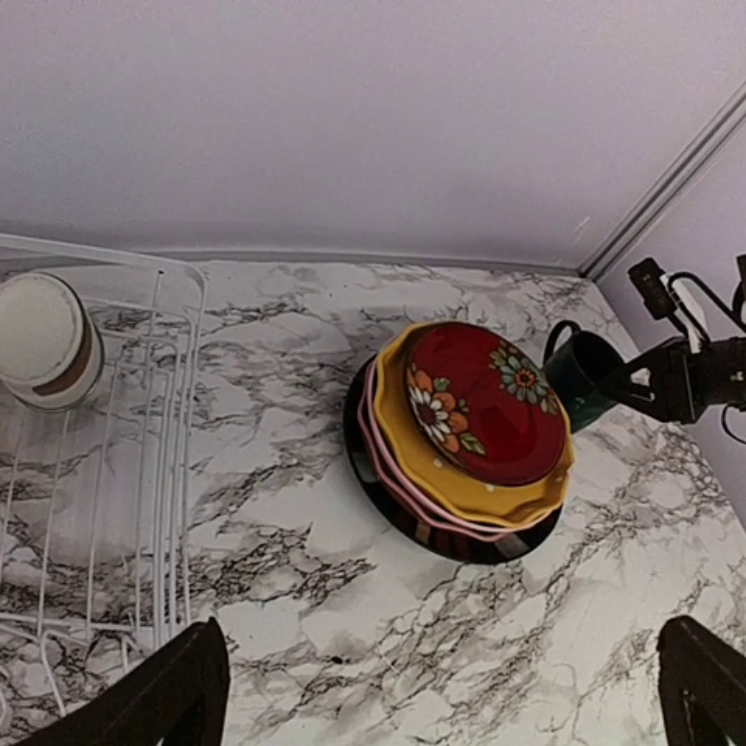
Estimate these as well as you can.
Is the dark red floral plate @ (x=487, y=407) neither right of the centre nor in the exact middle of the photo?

no

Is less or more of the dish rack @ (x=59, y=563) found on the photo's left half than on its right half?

more

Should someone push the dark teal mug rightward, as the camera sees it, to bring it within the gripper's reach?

no

